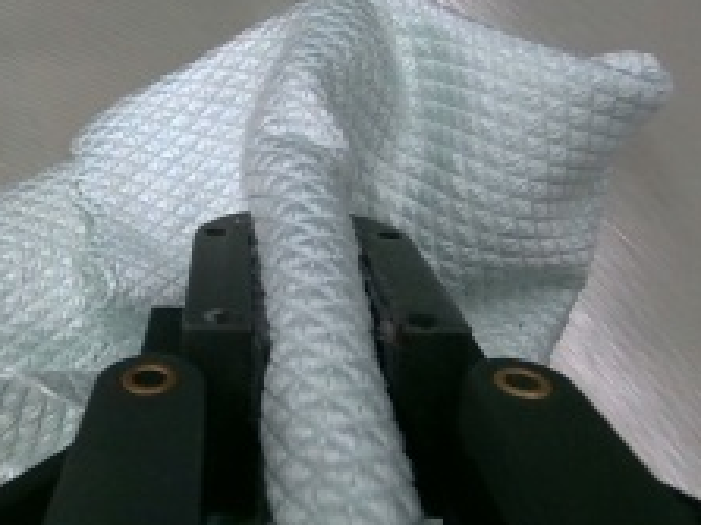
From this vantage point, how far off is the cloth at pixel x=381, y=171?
0.162 m
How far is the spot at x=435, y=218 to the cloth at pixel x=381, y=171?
0.018 m
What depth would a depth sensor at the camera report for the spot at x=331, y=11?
0.165 m
